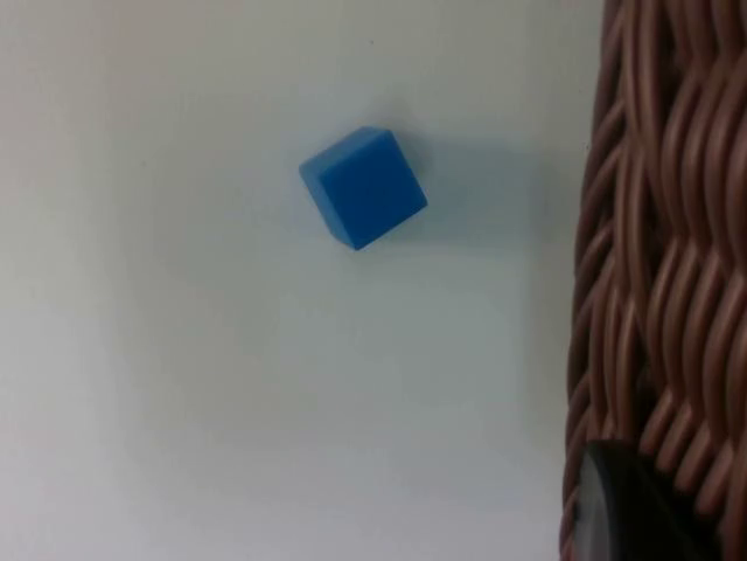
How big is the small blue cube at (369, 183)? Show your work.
True size ≈ 3.7 cm
Endpoints: (318, 212), (407, 162)
Size in pixels = √((407 − 318)² + (212 − 162)²) = 102 px
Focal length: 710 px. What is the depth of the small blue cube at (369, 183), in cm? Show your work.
Distance = focal length × true size ÷ size in pixels = 710 × 3.7 ÷ 102 = 25.8 cm
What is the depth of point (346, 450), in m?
0.28
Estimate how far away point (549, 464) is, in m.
0.32
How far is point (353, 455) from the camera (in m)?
0.29
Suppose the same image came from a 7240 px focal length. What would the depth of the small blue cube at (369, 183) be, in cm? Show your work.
Distance = focal length × true size ÷ size in pixels = 7240 × 3.7 ÷ 102 = 262.6 cm
